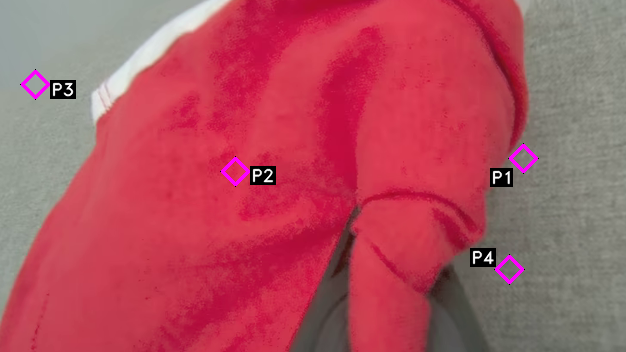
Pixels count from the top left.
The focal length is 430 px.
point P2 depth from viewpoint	11.8 centimetres
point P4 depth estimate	10.1 centimetres
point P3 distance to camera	33.1 centimetres
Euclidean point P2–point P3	28.5 centimetres
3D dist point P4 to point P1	3.1 centimetres
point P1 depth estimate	11.0 centimetres
